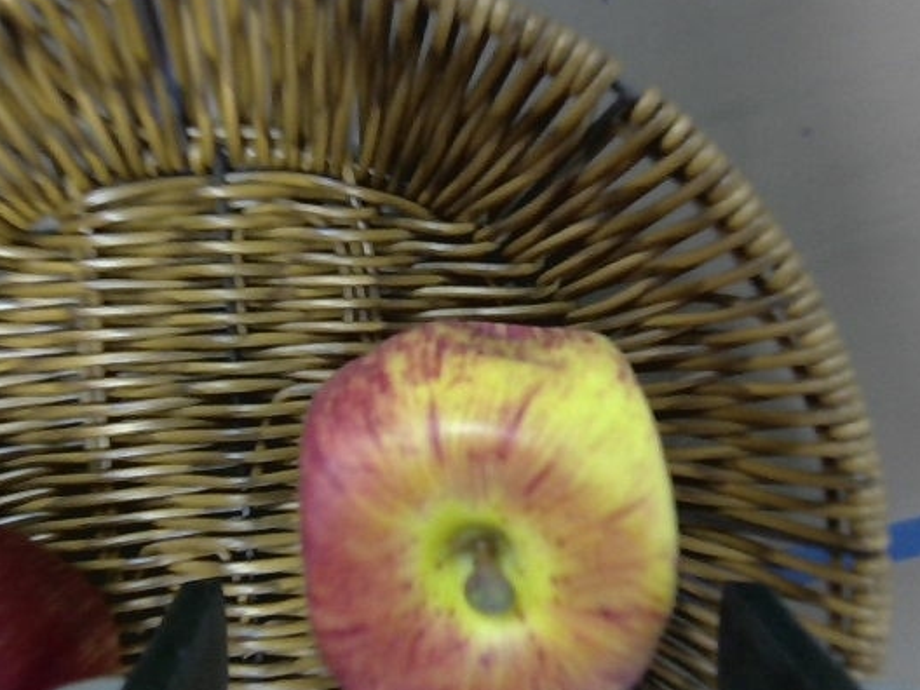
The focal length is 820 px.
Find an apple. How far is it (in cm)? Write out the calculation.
Position in the image: (490, 521)
Edges: (302, 534), (676, 534)
Span in pixels = 676 - 302 = 374 px
True span ≈ 5.8 cm
Distance from the camera = focal length * true span / span in pixels = 820 * 5.8 / 374 = 12.7 cm
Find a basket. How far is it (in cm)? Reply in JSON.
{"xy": [148, 178], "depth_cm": 17.2}
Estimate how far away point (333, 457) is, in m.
0.127
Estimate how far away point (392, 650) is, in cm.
12.7
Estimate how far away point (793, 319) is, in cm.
14.8
